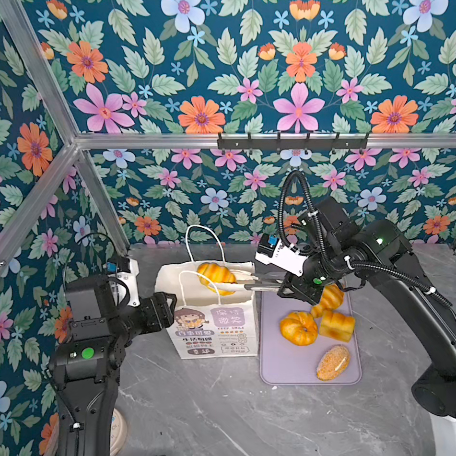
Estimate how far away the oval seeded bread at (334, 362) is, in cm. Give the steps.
Edges: (325, 380), (342, 345)
Physical size ≈ 10.2 cm
Size in pixels = √((342 − 325)² + (380 − 345)²) = 39 px
Focal length ≈ 350 px
Depth = focal length × physical size ÷ size in pixels = 350 × 10.2 ÷ 39 = 91.5 cm
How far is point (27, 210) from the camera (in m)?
0.76
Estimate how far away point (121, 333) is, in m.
0.57
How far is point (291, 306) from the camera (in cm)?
106.4
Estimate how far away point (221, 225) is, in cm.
120.4
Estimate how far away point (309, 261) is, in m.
0.62
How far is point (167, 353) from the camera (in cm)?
97.7
